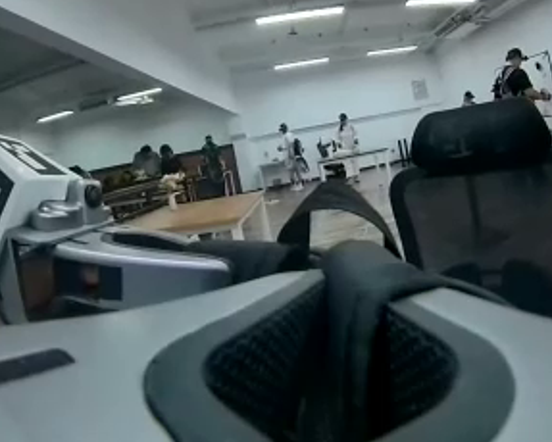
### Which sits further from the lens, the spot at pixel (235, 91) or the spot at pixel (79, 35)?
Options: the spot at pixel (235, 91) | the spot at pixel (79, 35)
the spot at pixel (235, 91)

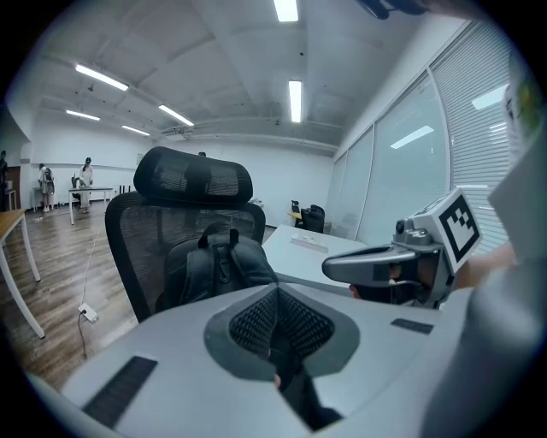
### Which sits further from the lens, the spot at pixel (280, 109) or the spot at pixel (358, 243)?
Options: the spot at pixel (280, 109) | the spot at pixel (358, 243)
the spot at pixel (280, 109)

